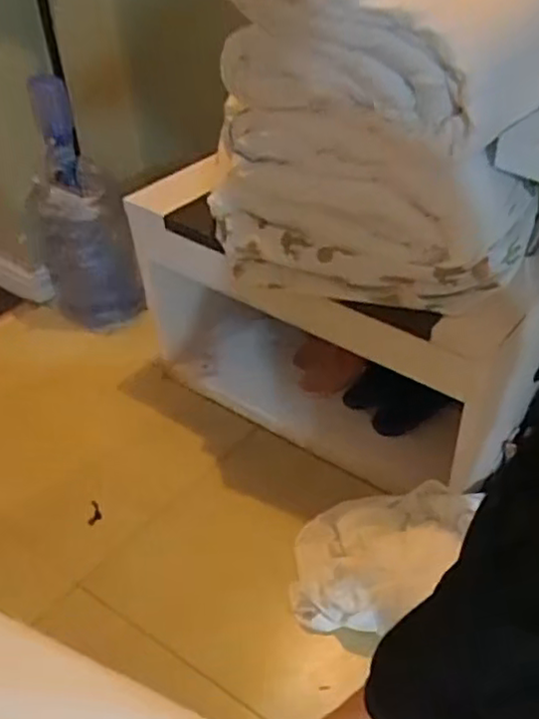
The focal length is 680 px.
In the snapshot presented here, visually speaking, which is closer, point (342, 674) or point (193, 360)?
point (342, 674)

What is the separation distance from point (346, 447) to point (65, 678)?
43.31 inches

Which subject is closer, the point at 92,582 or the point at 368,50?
the point at 368,50

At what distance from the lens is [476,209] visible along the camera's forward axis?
3.873 ft

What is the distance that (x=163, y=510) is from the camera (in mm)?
1574

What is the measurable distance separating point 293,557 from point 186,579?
229 mm

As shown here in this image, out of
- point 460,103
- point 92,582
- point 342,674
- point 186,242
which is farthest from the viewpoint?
point 186,242

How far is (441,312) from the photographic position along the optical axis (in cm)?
123.8

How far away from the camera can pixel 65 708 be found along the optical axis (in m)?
0.592

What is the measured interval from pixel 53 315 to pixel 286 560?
48.42 inches

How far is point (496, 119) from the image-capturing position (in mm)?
1154

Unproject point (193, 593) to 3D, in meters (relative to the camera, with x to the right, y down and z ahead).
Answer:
(-0.156, 0.486, 1.376)

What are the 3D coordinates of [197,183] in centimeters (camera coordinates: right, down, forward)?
(-14.9, -37.8, 162.5)

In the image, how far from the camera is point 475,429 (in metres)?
1.261

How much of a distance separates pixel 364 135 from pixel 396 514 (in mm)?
718

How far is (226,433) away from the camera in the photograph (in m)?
1.856

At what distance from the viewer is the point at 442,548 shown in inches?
49.41

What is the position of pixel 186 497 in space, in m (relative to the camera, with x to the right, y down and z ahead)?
(-0.191, 0.330, 1.601)

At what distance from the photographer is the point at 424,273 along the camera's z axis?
1.225m

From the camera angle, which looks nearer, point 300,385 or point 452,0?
point 452,0

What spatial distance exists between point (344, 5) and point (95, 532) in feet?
3.660

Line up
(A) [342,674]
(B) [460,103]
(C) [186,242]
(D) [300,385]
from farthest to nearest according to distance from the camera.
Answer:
(D) [300,385] > (C) [186,242] > (A) [342,674] > (B) [460,103]

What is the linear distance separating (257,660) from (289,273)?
29.43 inches
